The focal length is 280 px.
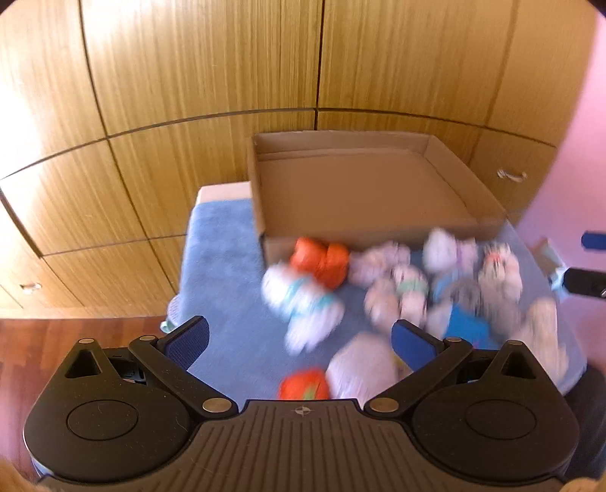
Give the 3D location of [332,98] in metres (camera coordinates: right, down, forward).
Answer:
(0.039, -0.225, 0.371)

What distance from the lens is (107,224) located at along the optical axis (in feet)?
1.48

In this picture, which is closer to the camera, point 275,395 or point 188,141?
point 275,395

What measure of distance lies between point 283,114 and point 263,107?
0.03m

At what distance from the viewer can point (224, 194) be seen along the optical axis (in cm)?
40.3

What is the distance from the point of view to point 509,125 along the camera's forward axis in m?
0.43

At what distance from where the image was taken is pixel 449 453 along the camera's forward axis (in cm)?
4.0

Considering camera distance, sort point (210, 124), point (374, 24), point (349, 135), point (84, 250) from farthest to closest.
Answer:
point (84, 250) → point (349, 135) → point (210, 124) → point (374, 24)

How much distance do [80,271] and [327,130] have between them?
0.63 meters

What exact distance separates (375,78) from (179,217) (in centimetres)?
40.8

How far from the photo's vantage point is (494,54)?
311mm

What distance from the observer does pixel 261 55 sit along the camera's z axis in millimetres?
303

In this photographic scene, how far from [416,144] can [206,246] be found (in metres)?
0.38

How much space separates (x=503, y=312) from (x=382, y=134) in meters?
0.33

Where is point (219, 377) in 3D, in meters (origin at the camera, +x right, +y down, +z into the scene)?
(-0.081, 0.116, 0.237)

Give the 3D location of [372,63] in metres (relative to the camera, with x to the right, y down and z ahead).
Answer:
(0.095, -0.270, 0.331)

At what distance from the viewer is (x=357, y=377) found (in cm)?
19.2

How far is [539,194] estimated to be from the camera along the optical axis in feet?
1.96

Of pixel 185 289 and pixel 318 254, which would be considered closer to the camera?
pixel 318 254

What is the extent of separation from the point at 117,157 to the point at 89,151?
0.05 meters

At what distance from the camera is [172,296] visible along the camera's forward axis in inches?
26.44

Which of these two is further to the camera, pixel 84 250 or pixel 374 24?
pixel 84 250

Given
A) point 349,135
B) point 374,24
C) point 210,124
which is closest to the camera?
point 374,24
